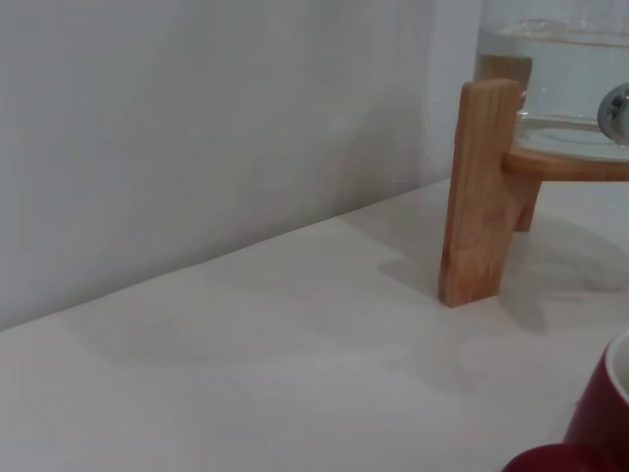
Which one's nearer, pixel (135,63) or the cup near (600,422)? the cup near (600,422)
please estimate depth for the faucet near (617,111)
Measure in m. It's roughly 0.319 m from the lens.
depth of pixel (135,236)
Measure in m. Depth: 0.412 m.
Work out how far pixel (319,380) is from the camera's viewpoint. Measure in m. Close to 0.322 m.
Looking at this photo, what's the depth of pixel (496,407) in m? Approximately 0.305 m.
